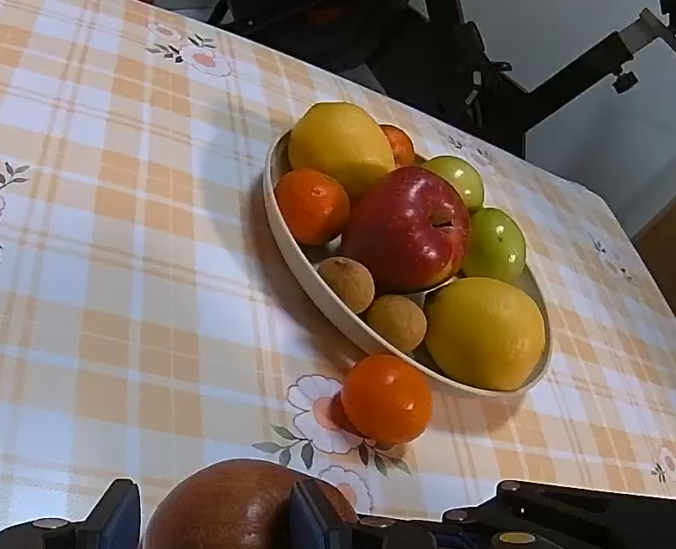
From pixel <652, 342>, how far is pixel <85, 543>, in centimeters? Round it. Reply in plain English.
The 3D distance between pixel <652, 342> and pixel <85, 543> comes to 56 cm.
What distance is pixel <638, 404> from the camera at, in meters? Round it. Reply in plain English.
From where the picture was taken, pixel <638, 404> is about 0.45 m away.
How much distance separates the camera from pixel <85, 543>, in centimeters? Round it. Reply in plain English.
From the lens, pixel <85, 543> is about 10 cm away.
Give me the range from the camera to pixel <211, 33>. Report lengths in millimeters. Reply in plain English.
The camera is separated from pixel <211, 33> by 467 mm.
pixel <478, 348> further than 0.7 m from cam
no
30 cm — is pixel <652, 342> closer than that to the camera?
no
